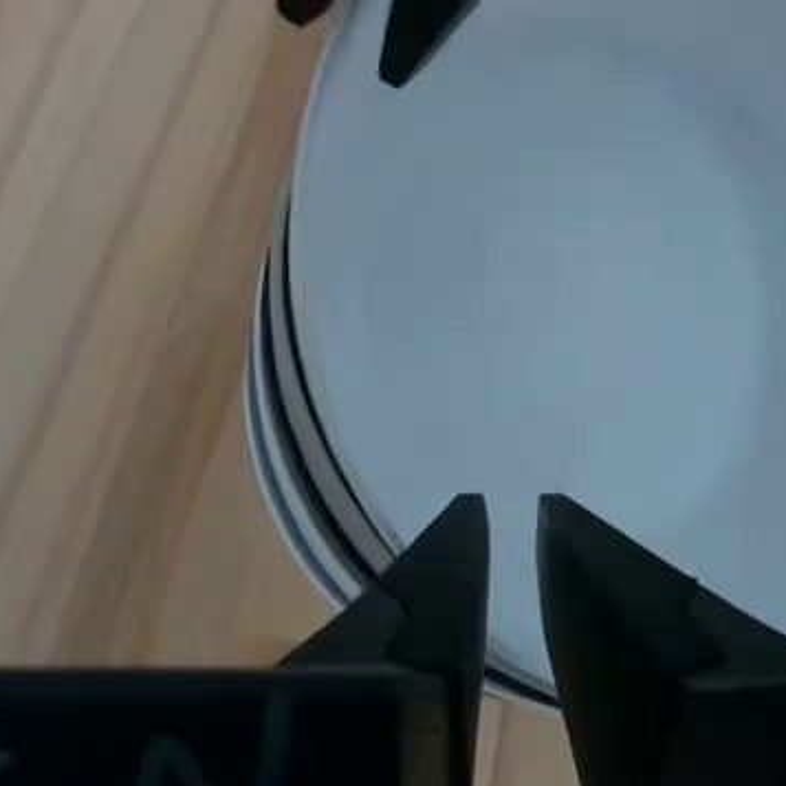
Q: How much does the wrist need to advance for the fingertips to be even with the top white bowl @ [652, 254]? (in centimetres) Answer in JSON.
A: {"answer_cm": 6.9}
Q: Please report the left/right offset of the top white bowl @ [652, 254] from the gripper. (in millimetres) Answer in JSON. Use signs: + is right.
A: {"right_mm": 35}
